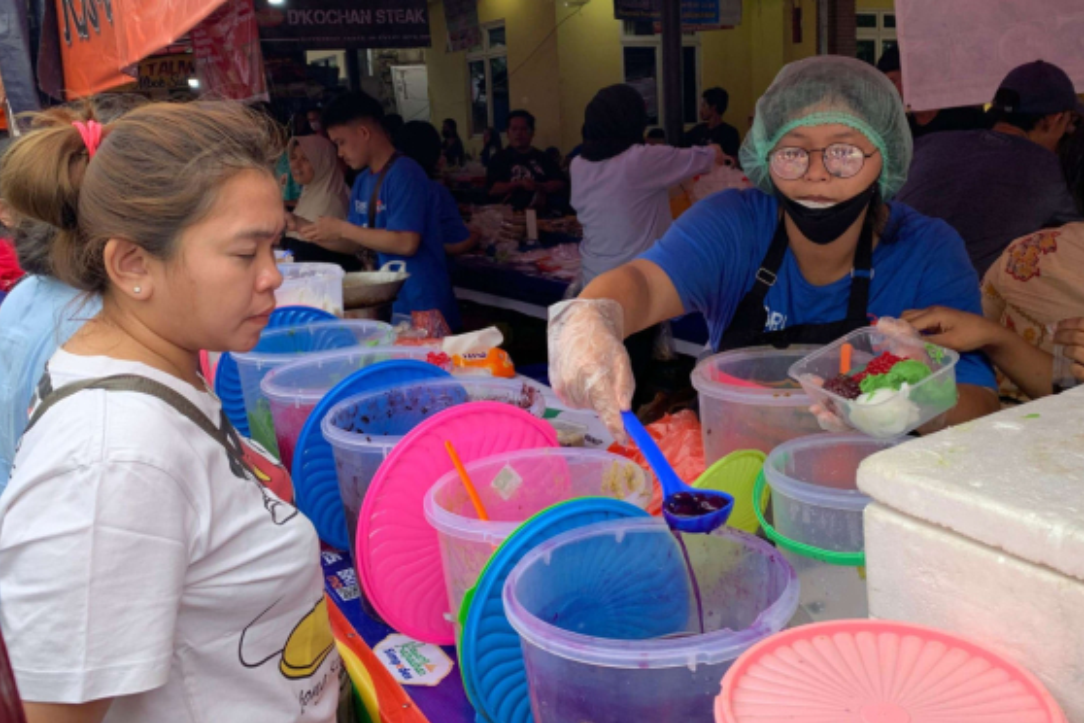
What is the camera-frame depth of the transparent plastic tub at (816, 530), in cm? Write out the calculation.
Opposite edges: (825, 434), (825, 620)
Real size across the view ≈ 26.2 cm
Apparent size = 620 - 434 = 186 px
Focal length ≈ 880 px
Distance = focal length · real size / apparent size = 880 · 26.2 / 186 = 124.0 cm
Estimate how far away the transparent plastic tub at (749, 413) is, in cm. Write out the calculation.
Opposite edges: (701, 428), (823, 429)
Real size across the view ≈ 24.4 cm
Apparent size = √((823 - 701)² + (429 - 428)²) = 122 px
Distance = focal length · real size / apparent size = 880 · 24.4 / 122 = 176.0 cm
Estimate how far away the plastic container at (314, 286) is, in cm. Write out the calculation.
Opposite edges: (275, 290), (343, 290)
Real size across the view ≈ 26.1 cm
Apparent size = 343 - 275 = 68 px
Distance = focal length · real size / apparent size = 880 · 26.1 / 68 = 337.8 cm
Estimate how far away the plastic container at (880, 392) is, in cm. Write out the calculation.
Opposite edges: (788, 373), (956, 373)
Real size across the view ≈ 30.9 cm
Apparent size = 956 - 788 = 168 px
Distance = focal length · real size / apparent size = 880 · 30.9 / 168 = 161.9 cm
